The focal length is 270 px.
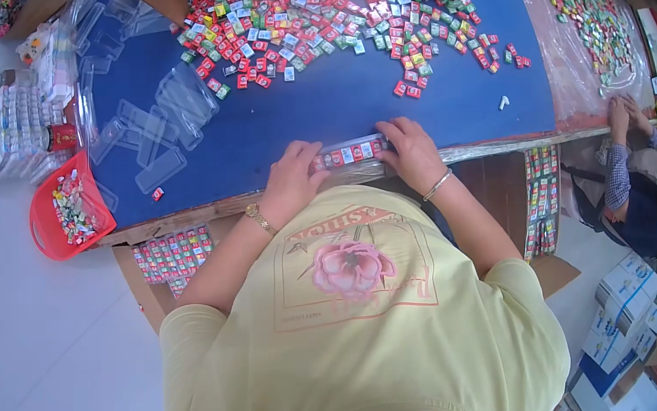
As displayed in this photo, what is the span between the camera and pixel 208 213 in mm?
468

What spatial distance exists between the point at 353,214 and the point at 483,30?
464 millimetres

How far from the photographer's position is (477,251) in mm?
345

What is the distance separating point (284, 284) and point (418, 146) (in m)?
0.273

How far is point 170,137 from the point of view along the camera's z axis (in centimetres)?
44.8

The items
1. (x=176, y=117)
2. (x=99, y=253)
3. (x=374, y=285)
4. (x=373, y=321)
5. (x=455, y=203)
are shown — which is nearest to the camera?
(x=373, y=321)

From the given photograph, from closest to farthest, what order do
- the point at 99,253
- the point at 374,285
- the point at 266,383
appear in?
the point at 266,383 < the point at 374,285 < the point at 99,253

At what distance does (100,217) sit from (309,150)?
0.551 m

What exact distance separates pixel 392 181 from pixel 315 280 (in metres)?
0.280

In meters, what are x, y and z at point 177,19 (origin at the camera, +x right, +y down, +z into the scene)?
(-0.267, -0.342, 0.339)

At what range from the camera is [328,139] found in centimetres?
45.3

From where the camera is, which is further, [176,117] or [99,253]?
[99,253]

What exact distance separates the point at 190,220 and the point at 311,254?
1.084 ft

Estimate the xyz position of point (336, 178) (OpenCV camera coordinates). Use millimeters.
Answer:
(14, -46, 454)

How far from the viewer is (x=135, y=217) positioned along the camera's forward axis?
1.635 ft

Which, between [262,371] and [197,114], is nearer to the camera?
[262,371]

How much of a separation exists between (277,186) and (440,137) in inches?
12.00

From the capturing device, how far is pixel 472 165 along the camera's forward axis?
2.164 feet

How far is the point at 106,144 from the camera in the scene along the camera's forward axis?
1.439ft

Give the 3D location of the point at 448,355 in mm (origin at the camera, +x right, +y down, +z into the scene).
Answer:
(93, 112, 165)

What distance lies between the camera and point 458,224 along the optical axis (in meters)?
0.353

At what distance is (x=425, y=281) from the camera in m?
0.223

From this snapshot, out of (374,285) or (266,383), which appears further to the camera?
(374,285)
